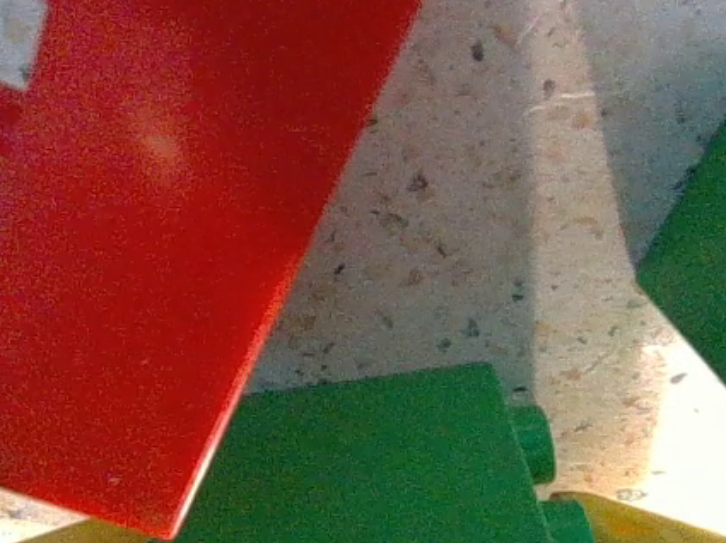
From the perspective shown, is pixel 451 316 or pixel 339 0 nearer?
pixel 339 0

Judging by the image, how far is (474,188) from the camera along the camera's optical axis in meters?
0.07

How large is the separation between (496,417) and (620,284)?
0.073 feet

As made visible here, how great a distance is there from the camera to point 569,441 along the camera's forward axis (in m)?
0.09

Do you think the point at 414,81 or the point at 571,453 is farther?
the point at 571,453

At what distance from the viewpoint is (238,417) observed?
82 mm

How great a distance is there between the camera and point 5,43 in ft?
0.22

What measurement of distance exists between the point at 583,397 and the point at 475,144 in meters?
0.04

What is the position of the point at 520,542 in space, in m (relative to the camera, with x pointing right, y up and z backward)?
(0.015, -0.026, -0.062)

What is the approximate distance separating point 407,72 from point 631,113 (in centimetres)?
2.4

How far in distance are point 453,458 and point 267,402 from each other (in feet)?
0.08

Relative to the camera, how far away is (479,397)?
3.12 inches

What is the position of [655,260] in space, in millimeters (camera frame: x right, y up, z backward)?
(33, 1, -75)

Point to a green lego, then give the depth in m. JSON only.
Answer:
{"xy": [380, 540], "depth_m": 0.064}

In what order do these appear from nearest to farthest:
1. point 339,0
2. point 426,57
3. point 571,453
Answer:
1. point 339,0
2. point 426,57
3. point 571,453

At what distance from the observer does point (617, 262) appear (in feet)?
0.26

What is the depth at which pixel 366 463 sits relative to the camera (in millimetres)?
73

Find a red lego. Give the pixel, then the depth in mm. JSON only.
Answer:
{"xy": [176, 163], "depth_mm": 41}

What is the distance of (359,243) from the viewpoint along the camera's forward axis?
77 mm
